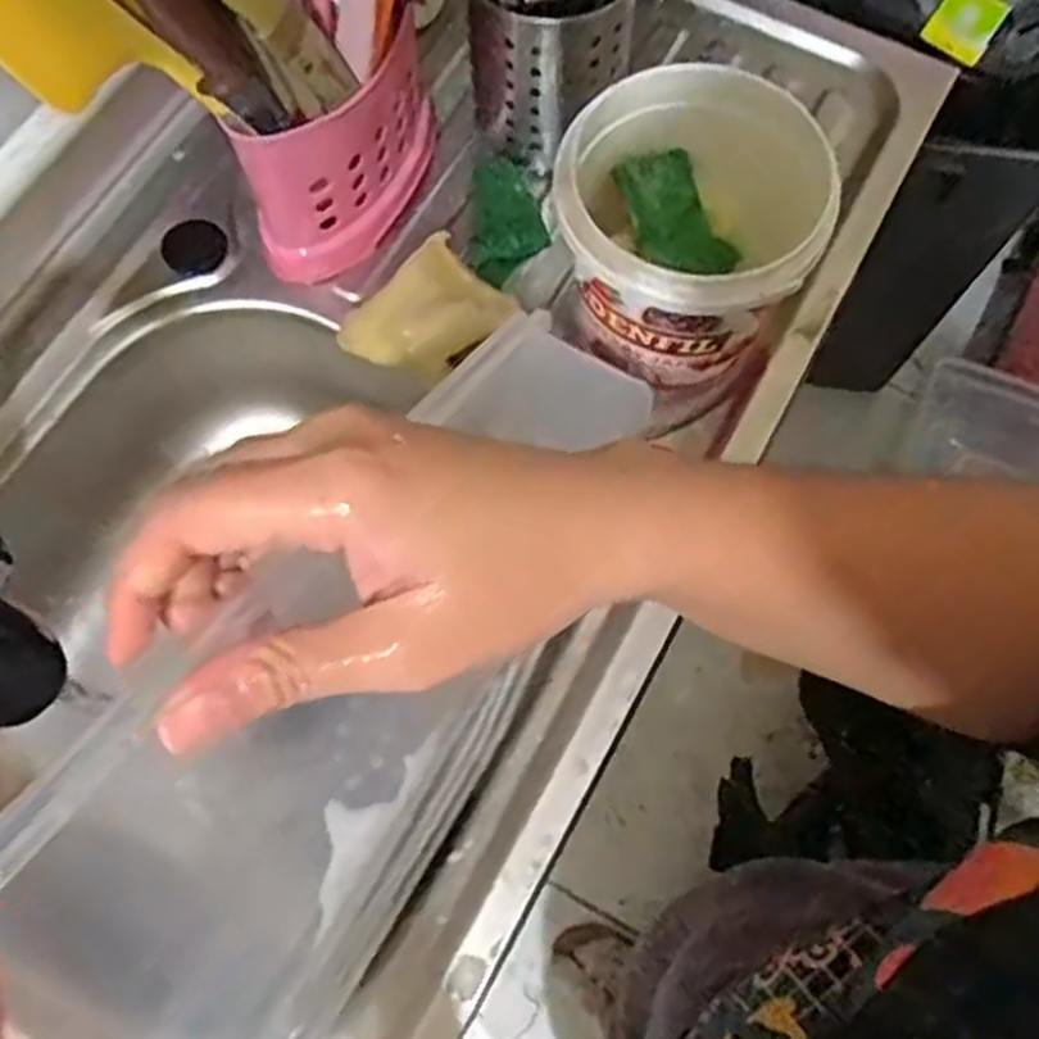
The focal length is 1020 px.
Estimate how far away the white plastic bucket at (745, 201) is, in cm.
52.3
